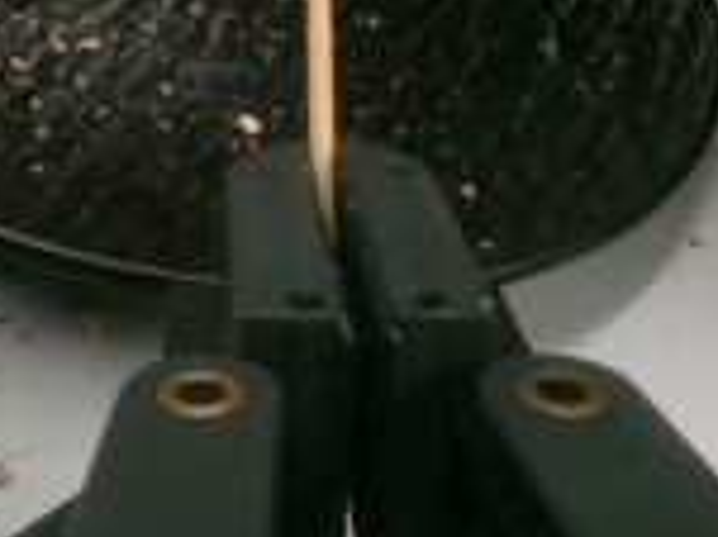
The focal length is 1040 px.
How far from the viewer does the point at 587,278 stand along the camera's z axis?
194mm

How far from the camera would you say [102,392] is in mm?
153

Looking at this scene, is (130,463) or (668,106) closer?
(130,463)

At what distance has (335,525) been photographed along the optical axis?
83 millimetres

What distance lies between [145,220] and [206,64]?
5.1 cm

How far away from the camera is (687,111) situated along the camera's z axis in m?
0.20

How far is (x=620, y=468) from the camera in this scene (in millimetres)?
67

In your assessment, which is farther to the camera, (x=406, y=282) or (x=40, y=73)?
(x=40, y=73)

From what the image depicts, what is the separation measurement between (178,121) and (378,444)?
10.9 centimetres

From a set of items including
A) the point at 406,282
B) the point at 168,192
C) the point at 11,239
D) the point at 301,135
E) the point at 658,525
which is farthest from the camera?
the point at 301,135

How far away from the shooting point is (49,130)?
0.17 metres

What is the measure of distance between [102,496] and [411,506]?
0.092ft

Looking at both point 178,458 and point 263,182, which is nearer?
point 178,458

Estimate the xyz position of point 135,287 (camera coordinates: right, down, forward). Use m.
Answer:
(-0.031, 0.003, 0.141)

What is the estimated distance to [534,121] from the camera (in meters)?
0.20

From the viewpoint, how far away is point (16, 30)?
0.598ft

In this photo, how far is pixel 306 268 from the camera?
86mm

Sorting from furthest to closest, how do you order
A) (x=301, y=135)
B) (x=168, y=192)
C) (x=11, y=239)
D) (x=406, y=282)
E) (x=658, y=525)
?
(x=301, y=135), (x=168, y=192), (x=11, y=239), (x=406, y=282), (x=658, y=525)

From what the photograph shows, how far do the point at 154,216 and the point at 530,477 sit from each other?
9.8cm

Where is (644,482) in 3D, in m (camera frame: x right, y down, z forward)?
(0.017, 0.013, 0.066)

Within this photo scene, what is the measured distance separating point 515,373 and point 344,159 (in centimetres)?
3.5

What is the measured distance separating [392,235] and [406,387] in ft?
0.05

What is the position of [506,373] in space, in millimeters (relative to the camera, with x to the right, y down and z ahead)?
(10, 7, 76)
